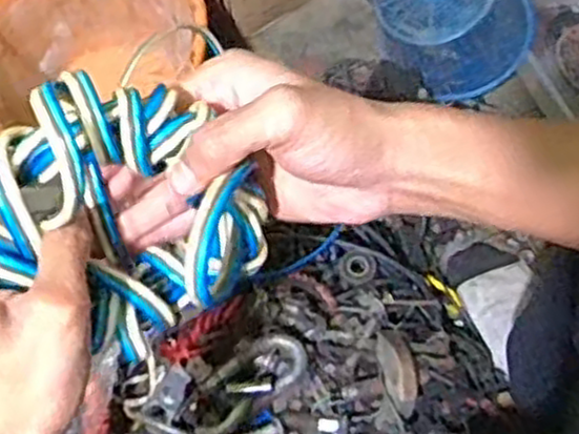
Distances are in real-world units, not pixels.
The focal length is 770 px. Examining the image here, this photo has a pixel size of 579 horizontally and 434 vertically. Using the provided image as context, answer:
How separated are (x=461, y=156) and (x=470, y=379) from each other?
1.589 ft

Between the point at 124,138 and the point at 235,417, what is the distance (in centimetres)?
41.7

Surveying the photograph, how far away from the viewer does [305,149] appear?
0.32 meters

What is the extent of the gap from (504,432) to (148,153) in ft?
1.86

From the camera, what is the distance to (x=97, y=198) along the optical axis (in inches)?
13.45

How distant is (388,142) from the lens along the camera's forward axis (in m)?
0.34

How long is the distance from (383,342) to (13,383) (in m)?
0.46

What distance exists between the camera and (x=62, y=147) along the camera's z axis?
28.4cm

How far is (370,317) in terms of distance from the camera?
0.74 meters

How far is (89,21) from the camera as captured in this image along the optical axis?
0.89 metres

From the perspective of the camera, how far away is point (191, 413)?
69.8cm

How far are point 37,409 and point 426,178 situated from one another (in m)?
0.18

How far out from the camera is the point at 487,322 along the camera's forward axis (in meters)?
0.81

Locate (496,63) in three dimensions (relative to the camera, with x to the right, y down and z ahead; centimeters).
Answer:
(23.8, -17.7, 86.5)

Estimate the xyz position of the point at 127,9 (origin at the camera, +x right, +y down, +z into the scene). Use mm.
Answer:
(-190, -244, 893)

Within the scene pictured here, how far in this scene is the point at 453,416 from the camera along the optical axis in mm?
763

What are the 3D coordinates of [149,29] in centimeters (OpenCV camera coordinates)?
(-16.8, -22.7, 91.9)
